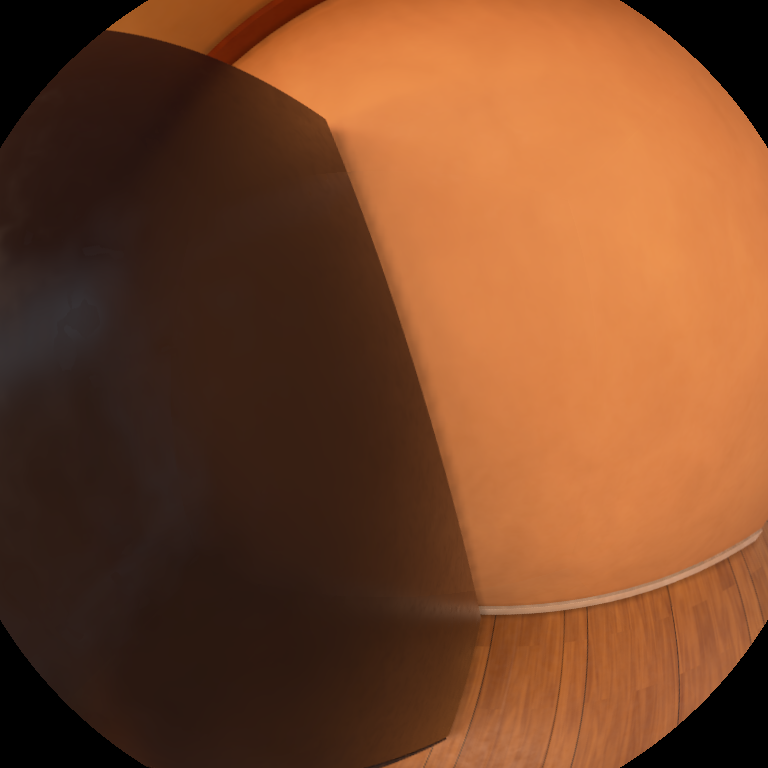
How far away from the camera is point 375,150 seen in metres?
0.440

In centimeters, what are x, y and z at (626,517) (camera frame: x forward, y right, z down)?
(57.1, 81.2, 44.7)

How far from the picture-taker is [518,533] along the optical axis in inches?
29.12

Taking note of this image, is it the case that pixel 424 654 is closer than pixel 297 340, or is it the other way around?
pixel 297 340

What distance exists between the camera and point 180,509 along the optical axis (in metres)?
0.129

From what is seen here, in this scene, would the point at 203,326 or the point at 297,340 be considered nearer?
the point at 203,326

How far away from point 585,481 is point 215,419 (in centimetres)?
84.3

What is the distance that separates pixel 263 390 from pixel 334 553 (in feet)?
0.616

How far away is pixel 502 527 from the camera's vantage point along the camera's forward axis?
750 millimetres

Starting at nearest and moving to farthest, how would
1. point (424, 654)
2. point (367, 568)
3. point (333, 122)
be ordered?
1. point (367, 568)
2. point (424, 654)
3. point (333, 122)

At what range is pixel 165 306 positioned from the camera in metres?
0.141

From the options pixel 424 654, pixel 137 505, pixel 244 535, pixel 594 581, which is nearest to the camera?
pixel 137 505

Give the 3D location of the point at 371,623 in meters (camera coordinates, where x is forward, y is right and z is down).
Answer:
(0.270, -0.017, 0.328)

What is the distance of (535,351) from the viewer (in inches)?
20.31

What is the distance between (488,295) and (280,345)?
0.432m

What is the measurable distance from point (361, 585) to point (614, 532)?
0.942 meters

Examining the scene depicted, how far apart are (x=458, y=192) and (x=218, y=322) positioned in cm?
50.3

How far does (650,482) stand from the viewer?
50.1 centimetres

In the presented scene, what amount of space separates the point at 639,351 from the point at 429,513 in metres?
0.600

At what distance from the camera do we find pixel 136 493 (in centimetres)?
10.4

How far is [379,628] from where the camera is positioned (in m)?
0.282

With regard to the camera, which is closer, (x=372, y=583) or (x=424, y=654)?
(x=372, y=583)

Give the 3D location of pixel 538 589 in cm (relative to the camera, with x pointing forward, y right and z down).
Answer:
(84.9, 70.8, 94.2)
